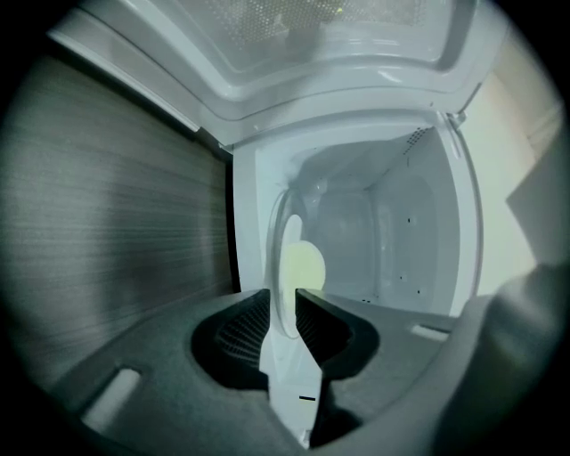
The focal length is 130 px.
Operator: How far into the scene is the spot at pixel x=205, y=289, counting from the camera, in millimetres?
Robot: Looks like 104 millimetres.
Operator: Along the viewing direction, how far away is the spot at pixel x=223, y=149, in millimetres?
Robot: It's 122 millimetres away.
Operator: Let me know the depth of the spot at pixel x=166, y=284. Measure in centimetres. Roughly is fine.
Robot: 7 centimetres, roughly.
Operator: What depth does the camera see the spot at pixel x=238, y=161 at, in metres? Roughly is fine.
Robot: Depth: 0.13 metres.
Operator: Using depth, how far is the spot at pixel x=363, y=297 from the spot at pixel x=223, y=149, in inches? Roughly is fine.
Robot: My estimate is 17 inches.
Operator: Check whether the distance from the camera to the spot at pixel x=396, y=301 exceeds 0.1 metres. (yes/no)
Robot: Yes.
